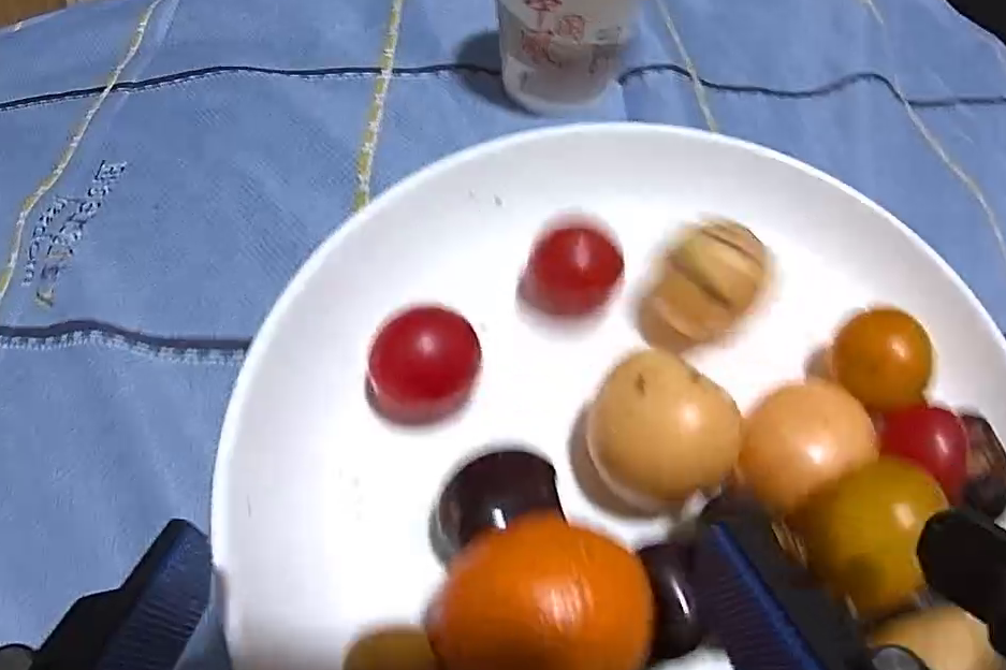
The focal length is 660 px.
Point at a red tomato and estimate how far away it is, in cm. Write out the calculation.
Position in the image: (422, 364)
Endpoints: (424, 306), (424, 422)
Size in the image = 422 - 306 = 116 px
True size ~ 3.2 cm
Depth = focal length * true size / size in the image = 660 * 3.2 / 116 = 18.2 cm
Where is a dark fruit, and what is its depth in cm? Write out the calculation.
Position in the image: (500, 485)
Endpoints: (437, 516), (554, 471)
Size in the image = sqrt((554 - 437)**2 + (516 - 471)**2) = 125 px
True size ~ 3.1 cm
Depth = focal length * true size / size in the image = 660 * 3.1 / 125 = 16.4 cm
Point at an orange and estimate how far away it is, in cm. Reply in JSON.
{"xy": [542, 616], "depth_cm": 11.4}
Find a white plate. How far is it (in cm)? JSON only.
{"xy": [321, 495], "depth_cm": 17.4}
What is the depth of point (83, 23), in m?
0.349
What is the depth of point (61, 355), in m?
0.212
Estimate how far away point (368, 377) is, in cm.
18.0
